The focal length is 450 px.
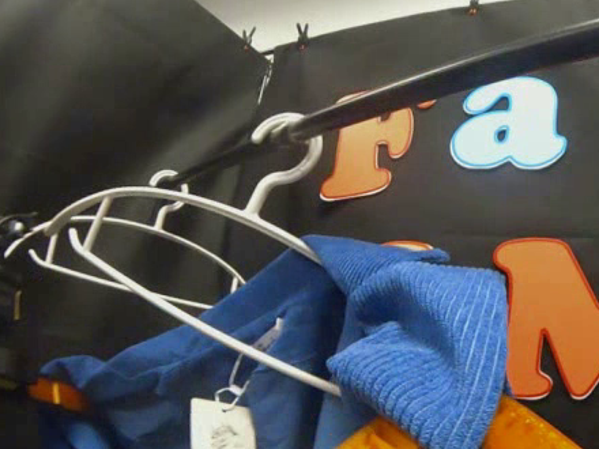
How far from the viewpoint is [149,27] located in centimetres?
107.9

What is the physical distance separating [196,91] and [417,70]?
647 mm

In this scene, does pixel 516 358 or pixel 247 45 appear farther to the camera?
pixel 247 45

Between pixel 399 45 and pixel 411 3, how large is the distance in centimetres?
34.1

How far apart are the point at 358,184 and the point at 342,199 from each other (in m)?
0.055

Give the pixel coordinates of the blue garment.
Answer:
(414, 335)

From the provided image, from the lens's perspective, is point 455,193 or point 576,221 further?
point 455,193

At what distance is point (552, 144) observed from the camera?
0.719 m

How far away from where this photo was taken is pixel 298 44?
1.432m

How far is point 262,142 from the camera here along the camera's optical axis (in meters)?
0.349

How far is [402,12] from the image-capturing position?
1262 mm

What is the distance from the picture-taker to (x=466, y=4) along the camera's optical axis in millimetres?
1128

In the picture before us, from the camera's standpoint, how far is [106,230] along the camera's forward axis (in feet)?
3.070

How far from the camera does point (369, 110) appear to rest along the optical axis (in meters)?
0.257

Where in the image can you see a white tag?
(223, 446)

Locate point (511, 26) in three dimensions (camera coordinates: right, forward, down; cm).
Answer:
(50.5, 90.2, -57.9)

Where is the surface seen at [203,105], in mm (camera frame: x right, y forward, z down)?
(-306, 1247, -387)

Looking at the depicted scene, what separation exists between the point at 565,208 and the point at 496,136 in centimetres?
24.0

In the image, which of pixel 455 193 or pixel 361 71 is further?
pixel 361 71
